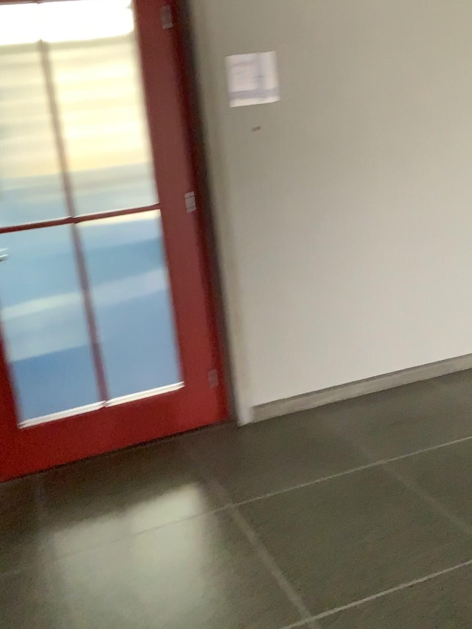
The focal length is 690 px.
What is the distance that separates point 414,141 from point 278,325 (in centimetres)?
114

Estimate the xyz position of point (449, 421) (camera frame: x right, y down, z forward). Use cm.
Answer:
(98, 49, 318)

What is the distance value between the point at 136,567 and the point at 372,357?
174 centimetres

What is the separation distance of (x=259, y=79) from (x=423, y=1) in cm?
94

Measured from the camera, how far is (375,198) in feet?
11.2

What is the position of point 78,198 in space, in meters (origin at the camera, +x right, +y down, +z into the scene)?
(-0.68, -0.50, 2.95)

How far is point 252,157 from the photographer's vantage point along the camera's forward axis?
3.12 metres

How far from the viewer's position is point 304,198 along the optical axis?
3.26 metres

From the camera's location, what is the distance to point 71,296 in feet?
9.92

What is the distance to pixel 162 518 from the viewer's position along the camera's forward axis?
2649 millimetres

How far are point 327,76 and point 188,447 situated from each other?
6.03ft

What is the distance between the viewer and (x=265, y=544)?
7.95 ft

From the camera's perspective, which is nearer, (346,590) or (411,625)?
(411,625)

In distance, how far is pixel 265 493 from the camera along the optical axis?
275cm

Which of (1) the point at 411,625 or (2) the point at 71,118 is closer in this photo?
(1) the point at 411,625

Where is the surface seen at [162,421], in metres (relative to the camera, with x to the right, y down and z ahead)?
(-0.35, 0.51, 3.30)

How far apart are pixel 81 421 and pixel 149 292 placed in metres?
0.67

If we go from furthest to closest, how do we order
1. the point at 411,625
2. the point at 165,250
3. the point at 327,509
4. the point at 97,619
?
the point at 165,250 > the point at 327,509 > the point at 97,619 > the point at 411,625

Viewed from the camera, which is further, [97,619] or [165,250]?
[165,250]

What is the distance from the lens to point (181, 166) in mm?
3060

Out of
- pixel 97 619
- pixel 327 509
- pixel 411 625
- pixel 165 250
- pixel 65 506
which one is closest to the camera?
pixel 411 625

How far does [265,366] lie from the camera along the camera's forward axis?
3388mm

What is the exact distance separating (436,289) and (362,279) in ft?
1.50
